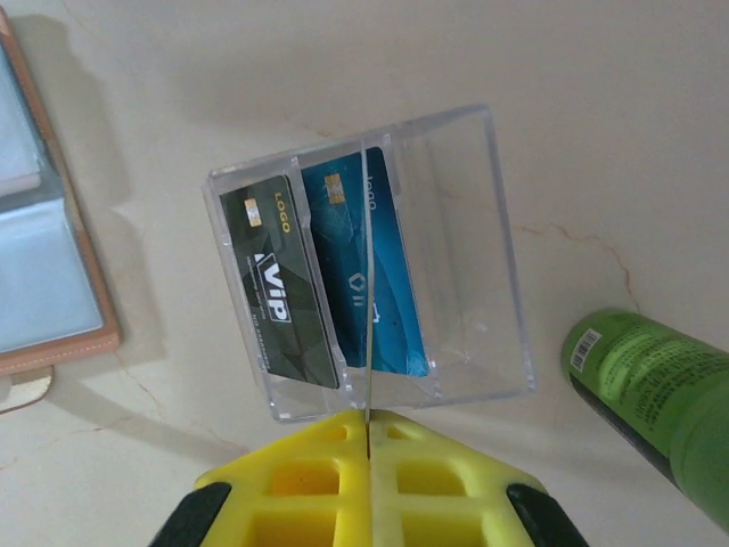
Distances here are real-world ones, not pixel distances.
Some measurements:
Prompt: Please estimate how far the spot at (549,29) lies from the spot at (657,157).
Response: 3.0 inches

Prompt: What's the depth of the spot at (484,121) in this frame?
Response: 8.0 inches

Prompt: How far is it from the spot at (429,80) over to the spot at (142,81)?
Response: 5.1 inches

